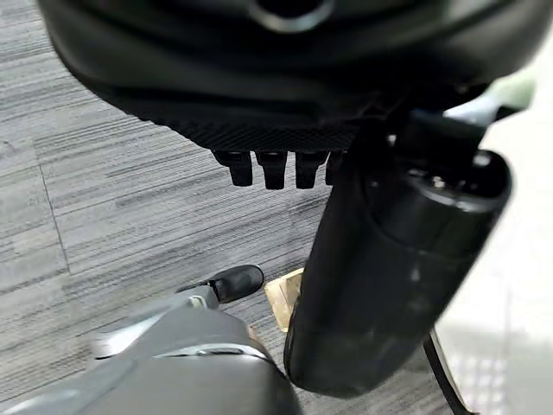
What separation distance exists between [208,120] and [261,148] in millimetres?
30

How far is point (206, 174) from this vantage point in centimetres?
63.0

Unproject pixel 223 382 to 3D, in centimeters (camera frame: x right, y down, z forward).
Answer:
(-2.1, 5.3, 8.5)

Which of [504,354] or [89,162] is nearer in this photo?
[504,354]

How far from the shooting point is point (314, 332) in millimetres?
64

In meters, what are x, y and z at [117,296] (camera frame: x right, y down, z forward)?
(-0.360, 0.166, 0.547)

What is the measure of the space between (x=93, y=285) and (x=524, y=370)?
70.7 centimetres

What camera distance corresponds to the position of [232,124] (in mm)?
62

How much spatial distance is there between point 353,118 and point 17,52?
0.963m

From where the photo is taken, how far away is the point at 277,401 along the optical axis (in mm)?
84

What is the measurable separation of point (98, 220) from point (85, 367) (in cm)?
29.4

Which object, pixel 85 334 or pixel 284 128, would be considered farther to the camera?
pixel 85 334

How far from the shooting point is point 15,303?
20.43 inches

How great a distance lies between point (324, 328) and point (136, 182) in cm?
65.3

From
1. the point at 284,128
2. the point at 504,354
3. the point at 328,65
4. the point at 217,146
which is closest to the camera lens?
the point at 328,65

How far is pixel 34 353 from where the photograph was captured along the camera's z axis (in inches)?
20.02

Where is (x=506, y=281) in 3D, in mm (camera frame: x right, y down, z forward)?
(240, 71, 289)

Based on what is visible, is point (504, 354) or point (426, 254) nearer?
point (426, 254)

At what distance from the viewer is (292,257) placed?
61.8 centimetres

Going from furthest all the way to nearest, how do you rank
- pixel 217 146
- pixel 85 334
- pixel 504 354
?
pixel 85 334, pixel 504 354, pixel 217 146

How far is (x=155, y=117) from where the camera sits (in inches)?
2.38

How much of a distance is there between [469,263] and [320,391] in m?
0.057

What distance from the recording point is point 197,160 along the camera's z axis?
63.4 centimetres
